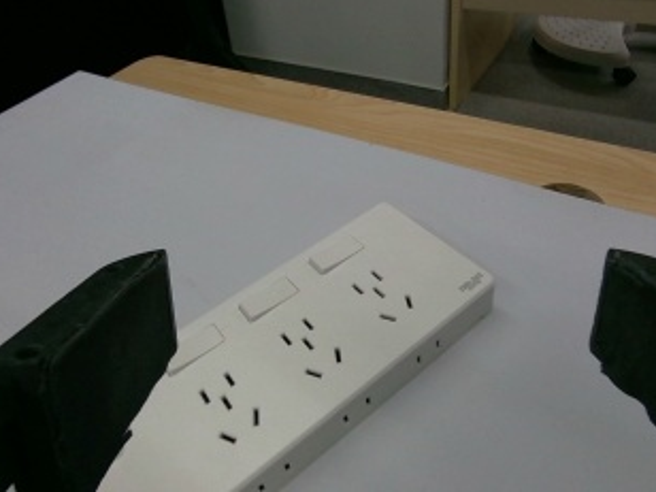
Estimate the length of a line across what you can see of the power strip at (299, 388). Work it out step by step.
Real size ≈ 8.9 cm
Endpoints: (224, 300), (340, 436)
Size in pixels = sqrt((340 - 224)^2 + (436 - 300)^2) = 179 px
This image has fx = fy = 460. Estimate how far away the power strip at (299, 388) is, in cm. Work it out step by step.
Distance from the camera = focal length * real size / size in pixels = 460 * 8.9 / 179 = 22.9 cm
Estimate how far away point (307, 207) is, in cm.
32.3
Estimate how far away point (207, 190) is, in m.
0.351
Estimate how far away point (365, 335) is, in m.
0.216
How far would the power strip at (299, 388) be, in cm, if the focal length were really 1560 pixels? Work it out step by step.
Distance from the camera = focal length * real size / size in pixels = 1560 * 8.9 / 179 = 77.6 cm
